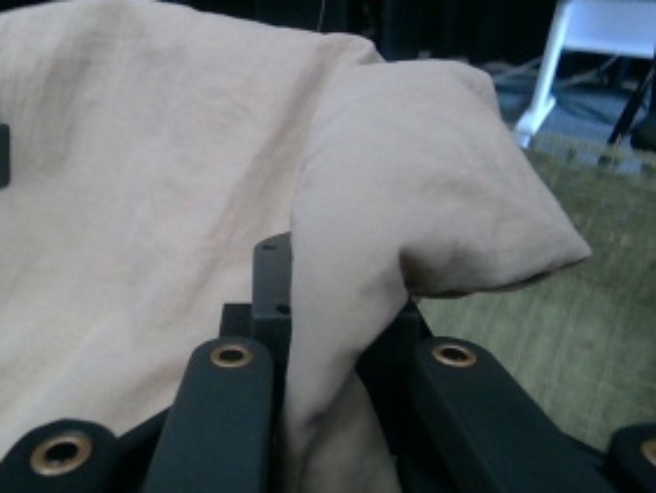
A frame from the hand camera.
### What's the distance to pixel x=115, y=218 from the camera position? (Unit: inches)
5.1 inches

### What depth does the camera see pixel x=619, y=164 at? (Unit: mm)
359 millimeters

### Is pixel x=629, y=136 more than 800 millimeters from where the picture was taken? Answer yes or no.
yes

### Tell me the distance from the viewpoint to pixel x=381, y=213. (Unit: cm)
7.0 centimeters

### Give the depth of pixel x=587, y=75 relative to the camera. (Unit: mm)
1957 millimeters

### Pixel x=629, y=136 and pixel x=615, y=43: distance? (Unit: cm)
80.0 centimeters

